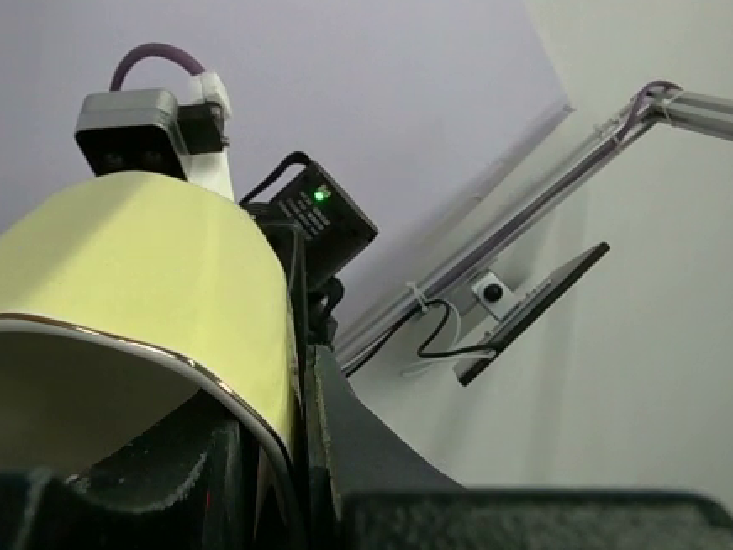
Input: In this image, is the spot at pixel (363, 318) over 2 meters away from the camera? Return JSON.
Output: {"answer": false}
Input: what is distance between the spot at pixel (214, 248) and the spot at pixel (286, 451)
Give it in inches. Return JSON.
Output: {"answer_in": 1.9}
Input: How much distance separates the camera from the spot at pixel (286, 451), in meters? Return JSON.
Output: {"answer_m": 0.101}
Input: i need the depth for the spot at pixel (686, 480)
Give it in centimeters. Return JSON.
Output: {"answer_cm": 138.1}
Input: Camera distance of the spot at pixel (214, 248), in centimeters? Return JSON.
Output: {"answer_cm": 13.1}
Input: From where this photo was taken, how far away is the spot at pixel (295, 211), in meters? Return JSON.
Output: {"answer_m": 0.357}
